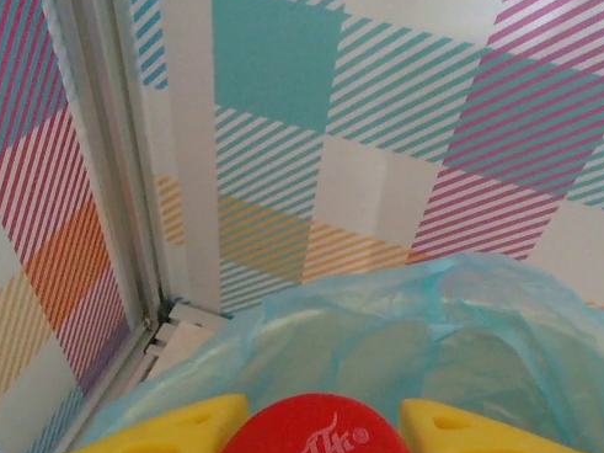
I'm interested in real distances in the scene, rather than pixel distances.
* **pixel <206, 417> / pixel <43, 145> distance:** 32.2 cm.
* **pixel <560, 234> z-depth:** 34.9 cm.
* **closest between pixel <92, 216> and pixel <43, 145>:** Pixel <43, 145>.
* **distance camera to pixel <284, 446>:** 6.9 cm.
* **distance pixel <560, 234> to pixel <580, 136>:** 8.2 cm.
